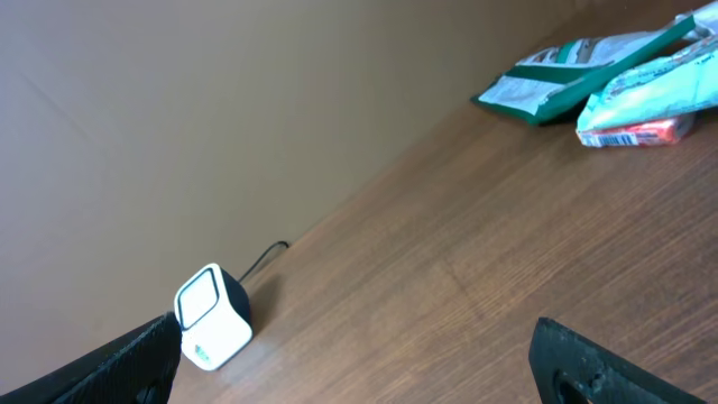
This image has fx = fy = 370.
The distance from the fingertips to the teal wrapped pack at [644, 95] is 328 millimeters.
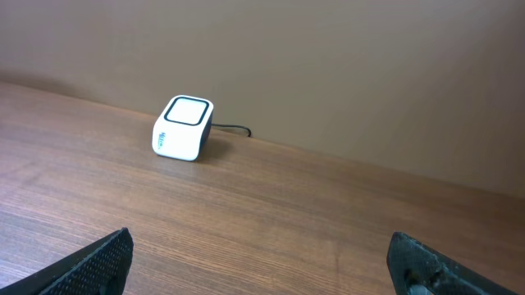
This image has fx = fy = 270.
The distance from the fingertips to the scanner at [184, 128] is 416 millimeters.
